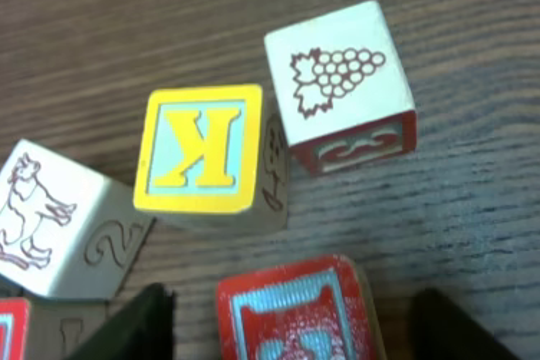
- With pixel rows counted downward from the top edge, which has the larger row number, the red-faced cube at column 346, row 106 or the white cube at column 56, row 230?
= the white cube
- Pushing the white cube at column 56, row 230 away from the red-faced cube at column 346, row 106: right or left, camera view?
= left
